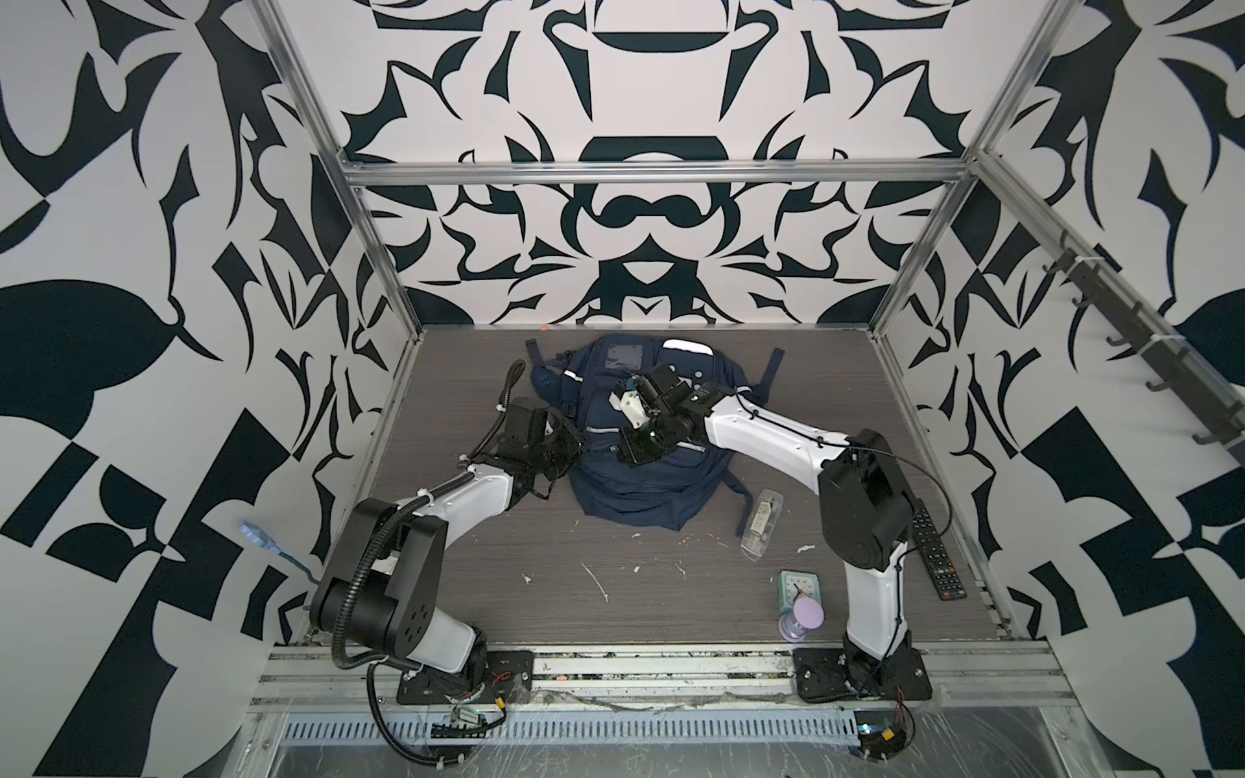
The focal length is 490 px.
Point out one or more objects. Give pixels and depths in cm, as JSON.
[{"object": "small green square clock", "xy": [794, 585], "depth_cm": 82.7}]
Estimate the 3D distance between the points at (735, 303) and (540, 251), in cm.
49.7
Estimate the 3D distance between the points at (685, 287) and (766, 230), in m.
0.23
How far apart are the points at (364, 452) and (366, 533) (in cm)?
67.3
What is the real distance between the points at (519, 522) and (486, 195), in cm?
66.0
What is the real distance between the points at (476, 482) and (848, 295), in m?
1.03
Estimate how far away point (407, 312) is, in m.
1.21
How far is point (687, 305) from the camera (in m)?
1.25
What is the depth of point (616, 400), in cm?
86.5
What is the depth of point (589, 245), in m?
1.11
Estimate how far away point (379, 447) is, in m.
1.08
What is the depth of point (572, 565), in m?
0.88
